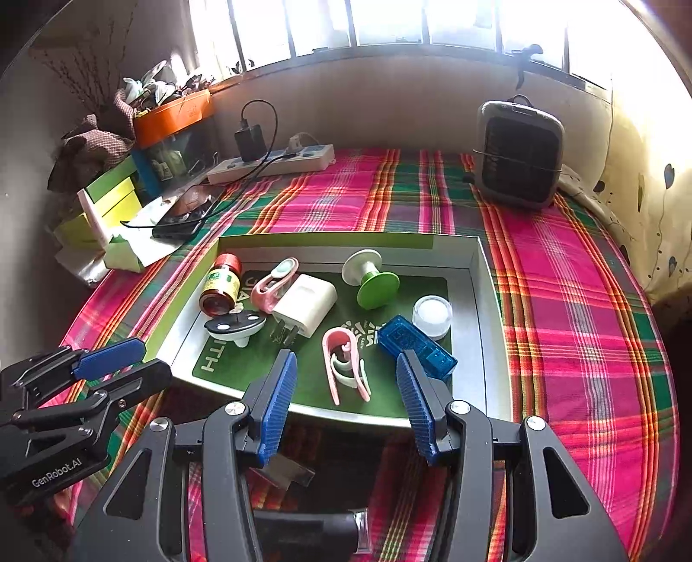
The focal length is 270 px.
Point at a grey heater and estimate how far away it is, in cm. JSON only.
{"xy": [519, 160], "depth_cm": 24.0}
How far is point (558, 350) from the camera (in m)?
0.149
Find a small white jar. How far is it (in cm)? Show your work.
Pixel: (433, 316)
Opposite edges: (416, 301), (449, 328)
Span in pixels = sqrt((449 - 416)^2 + (328 - 301)^2) = 43 px
Physical span: about 2.9 cm
Depth = focal length * physical span / span in pixels = 270 * 2.9 / 43 = 18.2 cm
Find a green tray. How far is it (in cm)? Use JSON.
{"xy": [329, 240], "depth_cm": 22.2}
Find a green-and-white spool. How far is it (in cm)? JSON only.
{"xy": [370, 279], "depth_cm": 17.7}
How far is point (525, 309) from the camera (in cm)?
18.0
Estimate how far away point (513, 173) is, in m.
0.254
